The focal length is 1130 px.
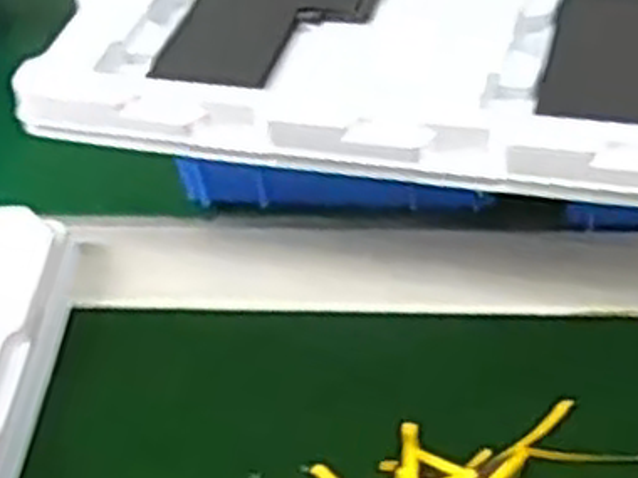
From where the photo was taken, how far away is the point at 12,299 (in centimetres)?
38.4

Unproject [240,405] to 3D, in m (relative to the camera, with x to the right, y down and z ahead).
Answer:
(-0.025, 0.053, 0.368)

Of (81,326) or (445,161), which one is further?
(81,326)

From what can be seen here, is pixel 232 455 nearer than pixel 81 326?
Yes

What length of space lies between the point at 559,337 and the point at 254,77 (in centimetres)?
13.4

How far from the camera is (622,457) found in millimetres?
335

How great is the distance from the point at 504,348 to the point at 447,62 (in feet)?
0.312

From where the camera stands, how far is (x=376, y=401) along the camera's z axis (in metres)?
0.363

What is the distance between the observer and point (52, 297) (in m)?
0.398

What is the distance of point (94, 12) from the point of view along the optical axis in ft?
1.297

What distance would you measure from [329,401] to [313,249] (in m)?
0.076

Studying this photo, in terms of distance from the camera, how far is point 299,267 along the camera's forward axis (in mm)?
416

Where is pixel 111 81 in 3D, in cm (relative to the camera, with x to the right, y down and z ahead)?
(-6.8, -5.2, 37.1)

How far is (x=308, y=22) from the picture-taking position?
39.3 centimetres

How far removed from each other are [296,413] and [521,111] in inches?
4.70

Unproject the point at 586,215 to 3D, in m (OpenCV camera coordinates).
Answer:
(0.096, -0.008, 0.397)

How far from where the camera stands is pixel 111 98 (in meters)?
0.365

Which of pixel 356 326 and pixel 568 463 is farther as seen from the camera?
pixel 356 326

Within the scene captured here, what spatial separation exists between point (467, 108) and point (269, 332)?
4.23 inches

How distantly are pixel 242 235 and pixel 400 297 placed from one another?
7.2 cm

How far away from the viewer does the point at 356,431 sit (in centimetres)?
35.6
